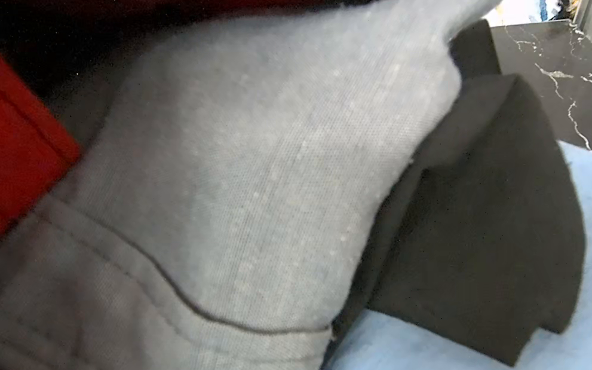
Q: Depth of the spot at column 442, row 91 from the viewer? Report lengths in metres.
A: 0.09 metres
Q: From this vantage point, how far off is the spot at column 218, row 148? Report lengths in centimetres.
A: 8 centimetres
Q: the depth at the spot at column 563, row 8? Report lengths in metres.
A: 0.40 metres
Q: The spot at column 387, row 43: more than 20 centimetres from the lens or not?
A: no
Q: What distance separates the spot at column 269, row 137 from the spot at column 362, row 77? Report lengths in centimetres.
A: 2 centimetres
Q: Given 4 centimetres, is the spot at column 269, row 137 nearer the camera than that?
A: no
